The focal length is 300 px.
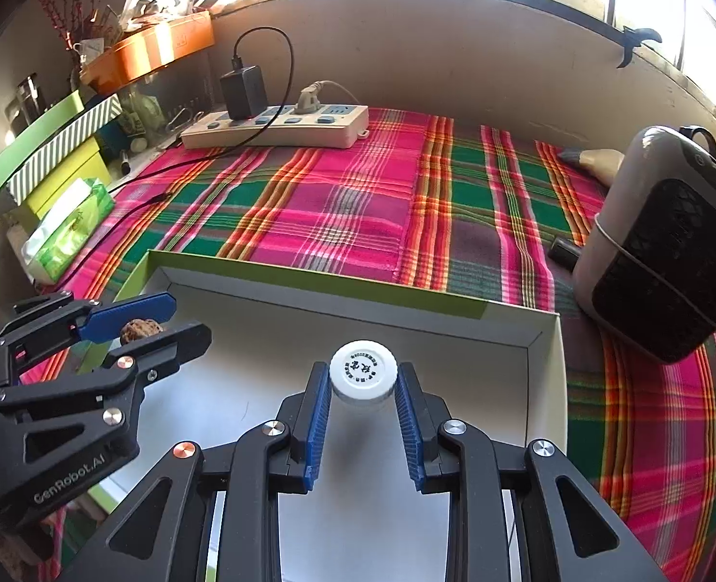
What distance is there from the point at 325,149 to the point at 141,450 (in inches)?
11.85

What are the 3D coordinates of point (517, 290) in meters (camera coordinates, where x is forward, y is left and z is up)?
(0.169, -0.101, 0.001)

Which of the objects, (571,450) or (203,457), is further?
(571,450)

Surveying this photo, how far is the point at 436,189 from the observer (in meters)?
0.235

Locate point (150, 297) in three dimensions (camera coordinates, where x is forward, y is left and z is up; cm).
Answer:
(13.0, 11.0, -0.3)

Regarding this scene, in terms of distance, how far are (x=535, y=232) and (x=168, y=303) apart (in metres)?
0.259

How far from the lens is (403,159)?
0.266 metres

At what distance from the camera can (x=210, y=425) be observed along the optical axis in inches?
5.04

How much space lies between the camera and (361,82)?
382 mm

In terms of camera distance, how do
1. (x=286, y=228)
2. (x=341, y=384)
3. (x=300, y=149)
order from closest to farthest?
(x=341, y=384), (x=286, y=228), (x=300, y=149)

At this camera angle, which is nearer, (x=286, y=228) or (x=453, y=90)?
(x=286, y=228)

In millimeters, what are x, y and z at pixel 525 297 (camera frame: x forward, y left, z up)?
(167, -106, -3)

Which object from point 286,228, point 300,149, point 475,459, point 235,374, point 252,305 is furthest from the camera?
point 300,149

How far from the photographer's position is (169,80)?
1.090 feet

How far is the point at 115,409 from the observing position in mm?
66

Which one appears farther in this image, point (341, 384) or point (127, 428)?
point (341, 384)

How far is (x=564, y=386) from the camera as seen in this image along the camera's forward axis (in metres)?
0.096

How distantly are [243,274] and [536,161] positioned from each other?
323 mm

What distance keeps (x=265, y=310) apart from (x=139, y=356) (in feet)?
0.268

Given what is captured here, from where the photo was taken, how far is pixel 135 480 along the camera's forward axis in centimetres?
10.5

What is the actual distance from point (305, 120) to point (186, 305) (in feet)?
0.759

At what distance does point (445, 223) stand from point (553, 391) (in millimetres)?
140

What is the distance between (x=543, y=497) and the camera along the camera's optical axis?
0.046m
